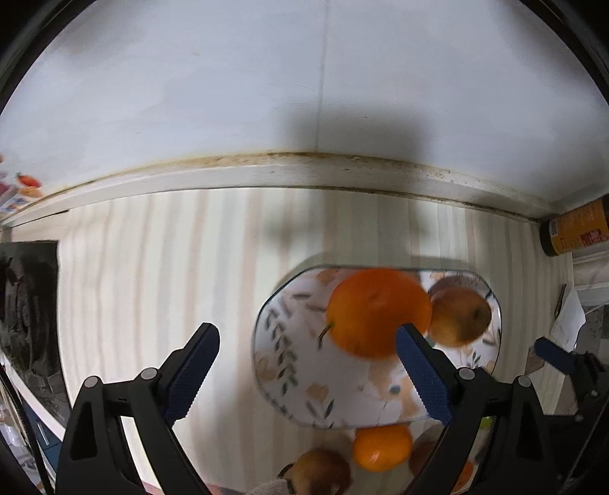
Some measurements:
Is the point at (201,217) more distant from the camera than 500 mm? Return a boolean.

false

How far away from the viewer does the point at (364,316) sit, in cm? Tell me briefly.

From the viewpoint of this photo, the point at (364,316) is 15.1 cm away.

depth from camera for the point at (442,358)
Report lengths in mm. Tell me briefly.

The camera is separated from the point at (442,358) by 74 mm.

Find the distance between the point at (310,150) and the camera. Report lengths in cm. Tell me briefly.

The range from the camera to the point at (310,150) is 19.9 cm.

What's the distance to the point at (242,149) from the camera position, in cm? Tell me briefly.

In this image, the depth of the point at (242,149) is roughly 19.4 cm.

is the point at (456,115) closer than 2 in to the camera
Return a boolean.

false

